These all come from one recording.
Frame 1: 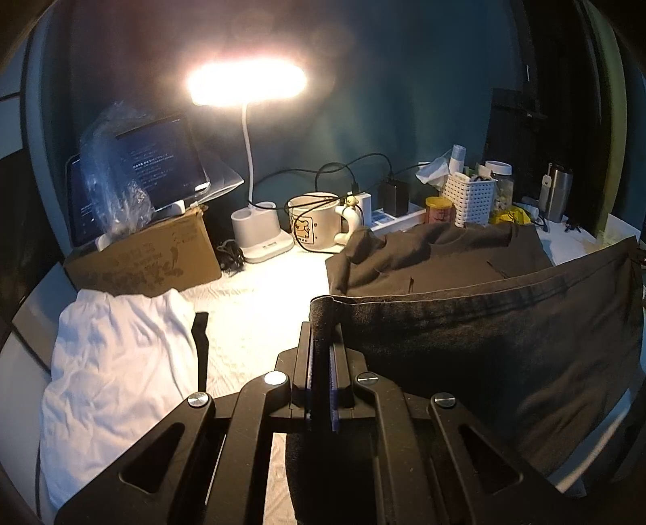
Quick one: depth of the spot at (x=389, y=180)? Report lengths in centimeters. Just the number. 46.2
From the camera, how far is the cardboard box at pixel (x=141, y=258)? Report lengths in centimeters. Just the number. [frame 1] 30.1
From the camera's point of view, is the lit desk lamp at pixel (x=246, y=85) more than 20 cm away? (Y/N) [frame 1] Y
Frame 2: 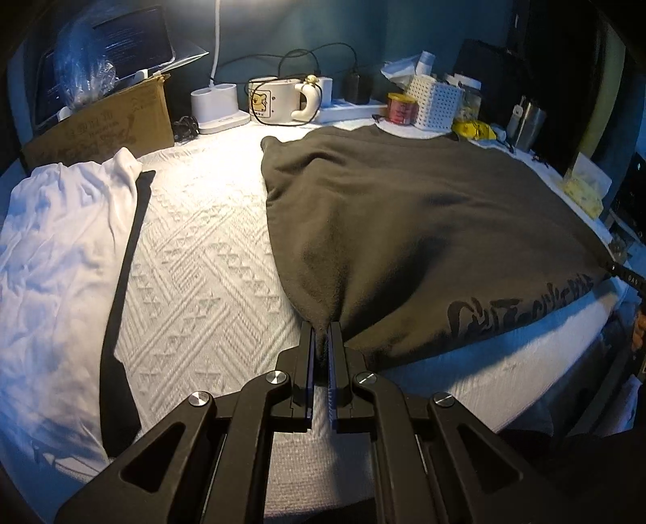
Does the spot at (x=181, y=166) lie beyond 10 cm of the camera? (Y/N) Y
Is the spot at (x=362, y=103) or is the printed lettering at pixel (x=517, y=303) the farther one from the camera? spot at (x=362, y=103)
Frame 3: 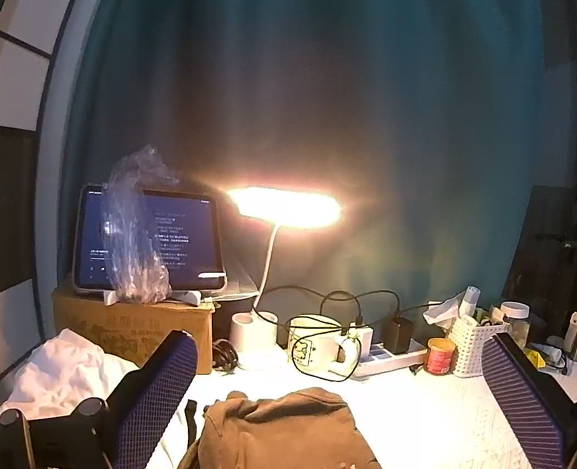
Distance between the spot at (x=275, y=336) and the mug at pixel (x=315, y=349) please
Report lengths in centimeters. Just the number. 9.6
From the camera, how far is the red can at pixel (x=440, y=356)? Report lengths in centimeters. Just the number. 58.1
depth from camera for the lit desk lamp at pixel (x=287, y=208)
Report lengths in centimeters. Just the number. 49.6
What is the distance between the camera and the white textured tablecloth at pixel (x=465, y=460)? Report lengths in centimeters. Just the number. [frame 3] 34.2
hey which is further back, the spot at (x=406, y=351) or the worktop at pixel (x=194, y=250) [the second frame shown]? worktop at pixel (x=194, y=250)
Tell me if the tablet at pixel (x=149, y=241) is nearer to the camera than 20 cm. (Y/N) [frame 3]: N
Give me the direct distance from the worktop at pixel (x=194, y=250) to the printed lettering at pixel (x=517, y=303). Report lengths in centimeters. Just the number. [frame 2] 27.4
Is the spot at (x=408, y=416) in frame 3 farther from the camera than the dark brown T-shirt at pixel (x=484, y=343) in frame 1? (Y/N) Y
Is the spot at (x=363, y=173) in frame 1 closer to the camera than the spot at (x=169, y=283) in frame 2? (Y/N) N
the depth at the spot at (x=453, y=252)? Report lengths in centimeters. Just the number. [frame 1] 39.1
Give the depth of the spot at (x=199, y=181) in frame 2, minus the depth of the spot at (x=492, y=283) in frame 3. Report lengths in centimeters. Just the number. -35.4
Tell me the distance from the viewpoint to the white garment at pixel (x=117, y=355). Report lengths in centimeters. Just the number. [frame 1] 21.5
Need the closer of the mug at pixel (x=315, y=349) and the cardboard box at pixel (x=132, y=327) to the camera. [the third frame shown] cardboard box
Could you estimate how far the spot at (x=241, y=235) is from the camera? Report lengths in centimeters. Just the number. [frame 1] 44.4
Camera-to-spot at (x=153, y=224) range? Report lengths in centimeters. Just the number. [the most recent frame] 51.9
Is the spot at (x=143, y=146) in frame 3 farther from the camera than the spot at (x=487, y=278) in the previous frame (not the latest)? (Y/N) Y
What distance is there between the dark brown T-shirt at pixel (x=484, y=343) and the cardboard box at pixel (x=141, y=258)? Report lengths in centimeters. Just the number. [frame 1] 41.8
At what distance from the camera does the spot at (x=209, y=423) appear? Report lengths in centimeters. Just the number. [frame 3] 34.2
